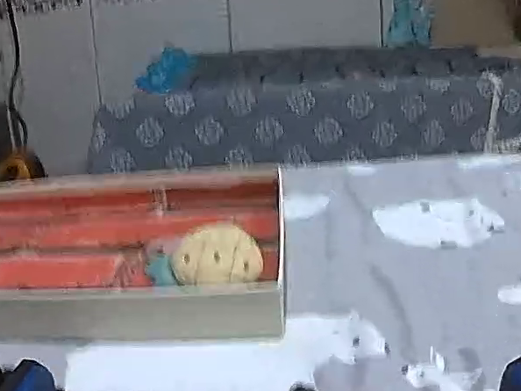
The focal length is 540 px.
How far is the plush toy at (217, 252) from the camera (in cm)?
34.2
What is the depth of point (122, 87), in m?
3.467
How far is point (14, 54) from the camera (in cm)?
311.2
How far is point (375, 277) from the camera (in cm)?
36.6
